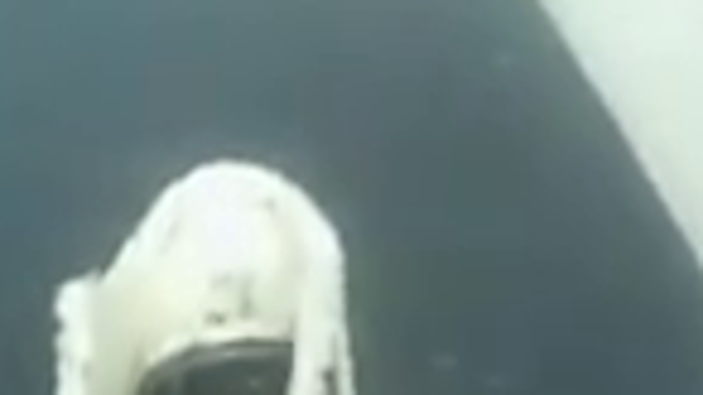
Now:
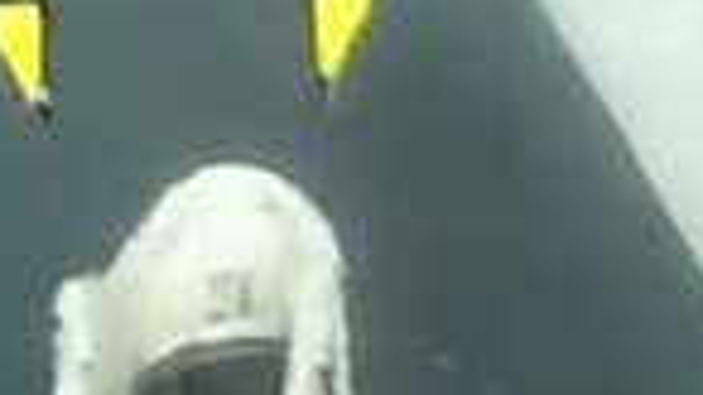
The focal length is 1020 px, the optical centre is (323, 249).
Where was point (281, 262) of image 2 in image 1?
[283, 262]
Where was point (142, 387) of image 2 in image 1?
[144, 390]
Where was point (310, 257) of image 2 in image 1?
[312, 258]
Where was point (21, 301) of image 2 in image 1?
[20, 301]
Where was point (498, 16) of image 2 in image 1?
[496, 13]
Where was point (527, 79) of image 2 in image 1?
[526, 76]
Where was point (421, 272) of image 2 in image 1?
[421, 270]
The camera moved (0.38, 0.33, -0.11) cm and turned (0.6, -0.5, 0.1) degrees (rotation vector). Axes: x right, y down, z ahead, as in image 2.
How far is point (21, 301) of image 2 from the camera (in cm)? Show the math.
Same point in image 1: (20, 301)
Lens distortion: too large to triangulate
Estimated depth ≈ 42.1 cm
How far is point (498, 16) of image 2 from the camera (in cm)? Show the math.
Same point in image 1: (496, 13)
Lens distortion: small
With the camera's turn undone = (496, 13) rotated by (-0.6, 0.5, -0.1) degrees = (504, 24)
Shift in y = 24 − 16 = 8 px, too small to triangulate
Estimated depth ≈ 51.7 cm
